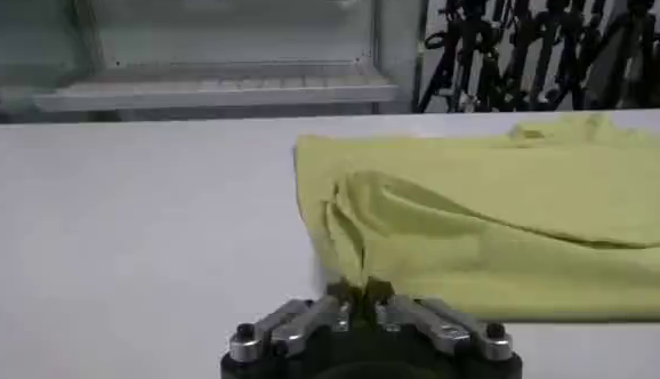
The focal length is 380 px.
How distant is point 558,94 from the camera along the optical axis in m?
1.306

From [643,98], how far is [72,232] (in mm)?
1518

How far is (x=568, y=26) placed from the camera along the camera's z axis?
3.756 feet

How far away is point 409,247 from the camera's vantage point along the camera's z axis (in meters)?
0.265

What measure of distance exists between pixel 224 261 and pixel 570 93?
1.425 meters

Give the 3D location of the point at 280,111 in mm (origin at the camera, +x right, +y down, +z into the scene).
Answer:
(-167, -264, 1288)

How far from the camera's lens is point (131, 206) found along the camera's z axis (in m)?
0.326

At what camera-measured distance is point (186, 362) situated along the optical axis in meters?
0.186

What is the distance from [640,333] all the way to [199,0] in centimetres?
132.9

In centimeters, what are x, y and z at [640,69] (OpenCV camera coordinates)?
(99.9, -38.8, 119.8)

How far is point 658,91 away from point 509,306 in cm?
130.8

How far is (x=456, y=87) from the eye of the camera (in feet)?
3.696

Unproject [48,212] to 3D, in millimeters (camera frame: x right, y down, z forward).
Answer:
(-236, 20, 317)

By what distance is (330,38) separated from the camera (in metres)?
1.271

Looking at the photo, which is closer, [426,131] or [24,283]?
[24,283]

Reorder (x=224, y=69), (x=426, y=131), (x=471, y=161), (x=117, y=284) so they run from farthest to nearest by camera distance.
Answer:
(x=224, y=69) → (x=426, y=131) → (x=471, y=161) → (x=117, y=284)

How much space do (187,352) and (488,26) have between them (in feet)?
3.583

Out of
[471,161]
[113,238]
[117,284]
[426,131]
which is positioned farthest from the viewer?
[426,131]

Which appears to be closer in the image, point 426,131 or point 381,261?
point 381,261

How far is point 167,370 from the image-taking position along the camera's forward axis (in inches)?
7.17

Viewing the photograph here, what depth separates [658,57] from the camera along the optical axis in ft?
3.722

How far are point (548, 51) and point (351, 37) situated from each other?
24.44 inches
